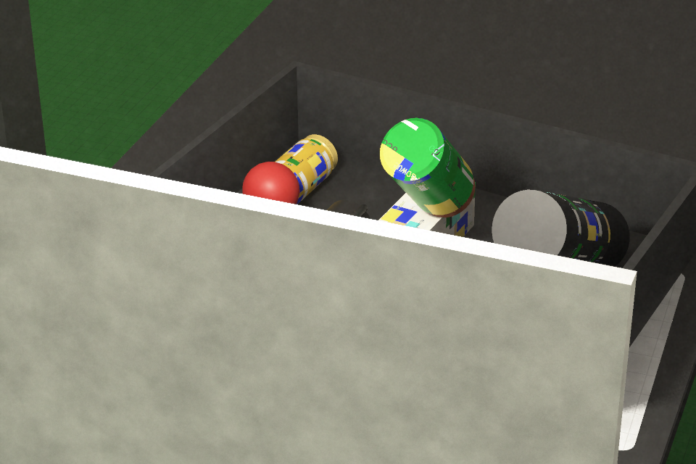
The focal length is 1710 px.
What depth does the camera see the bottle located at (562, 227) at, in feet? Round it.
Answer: roughly 6 ft
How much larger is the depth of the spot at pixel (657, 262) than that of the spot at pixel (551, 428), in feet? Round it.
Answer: roughly 2 ft
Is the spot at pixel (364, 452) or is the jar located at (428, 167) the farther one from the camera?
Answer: the jar located at (428, 167)
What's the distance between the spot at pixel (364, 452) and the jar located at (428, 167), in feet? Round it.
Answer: roughly 2 ft
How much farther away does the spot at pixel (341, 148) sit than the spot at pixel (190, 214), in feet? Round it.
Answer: roughly 3 ft
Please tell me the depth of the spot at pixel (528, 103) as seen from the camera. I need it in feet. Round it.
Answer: roughly 8 ft
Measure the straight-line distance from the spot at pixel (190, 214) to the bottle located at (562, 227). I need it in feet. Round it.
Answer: roughly 2 ft
